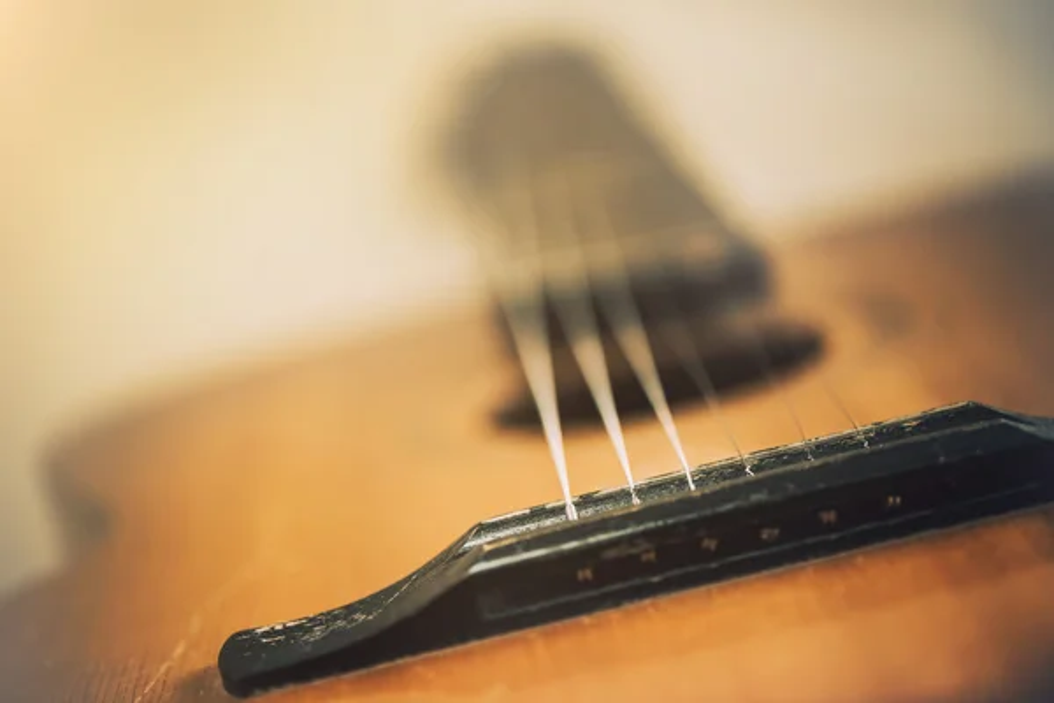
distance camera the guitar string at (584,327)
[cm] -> 42 cm
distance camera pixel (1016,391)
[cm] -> 36 cm
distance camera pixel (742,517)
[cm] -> 31 cm
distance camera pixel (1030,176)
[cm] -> 46 cm
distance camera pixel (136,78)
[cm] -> 54 cm
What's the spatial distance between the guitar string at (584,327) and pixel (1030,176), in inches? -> 6 in
